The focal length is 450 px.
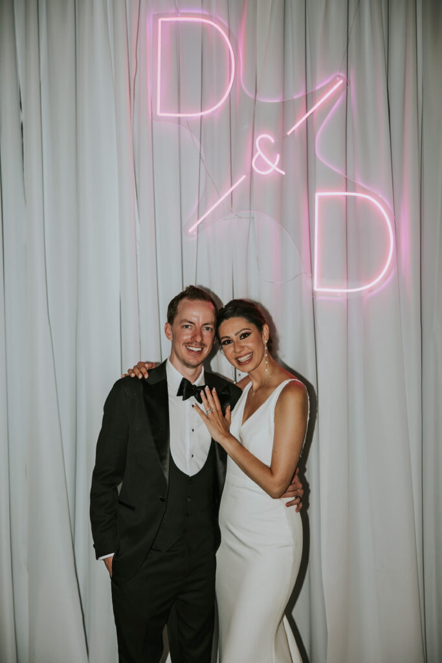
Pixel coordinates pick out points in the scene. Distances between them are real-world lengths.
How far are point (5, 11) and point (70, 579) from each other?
2835 millimetres

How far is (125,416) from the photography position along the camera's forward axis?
1.75 m

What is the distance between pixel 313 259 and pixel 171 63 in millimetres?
1207

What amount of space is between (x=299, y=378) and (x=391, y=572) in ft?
3.56

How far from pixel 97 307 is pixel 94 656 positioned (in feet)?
5.57

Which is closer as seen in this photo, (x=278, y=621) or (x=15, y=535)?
(x=278, y=621)

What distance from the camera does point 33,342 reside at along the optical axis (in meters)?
2.22

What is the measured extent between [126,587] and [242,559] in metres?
0.45

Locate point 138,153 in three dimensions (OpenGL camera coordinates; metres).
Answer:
(-0.42, 0.89, -2.25)

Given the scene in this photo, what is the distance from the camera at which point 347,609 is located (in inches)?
88.7

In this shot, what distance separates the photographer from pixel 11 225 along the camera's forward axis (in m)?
2.28

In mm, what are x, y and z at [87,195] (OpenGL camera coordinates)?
(-669, 680, -2256)

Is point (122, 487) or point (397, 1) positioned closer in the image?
point (122, 487)

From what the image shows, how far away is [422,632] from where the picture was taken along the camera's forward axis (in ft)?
7.65

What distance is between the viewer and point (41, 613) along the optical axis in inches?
85.5

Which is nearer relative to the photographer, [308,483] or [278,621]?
[278,621]

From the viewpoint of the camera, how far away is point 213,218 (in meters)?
2.29

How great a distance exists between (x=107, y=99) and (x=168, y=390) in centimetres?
150

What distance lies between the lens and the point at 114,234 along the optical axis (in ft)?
7.55

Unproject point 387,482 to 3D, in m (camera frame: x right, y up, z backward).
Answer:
(0.85, -0.77, -2.29)

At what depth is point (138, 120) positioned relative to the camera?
2240 mm
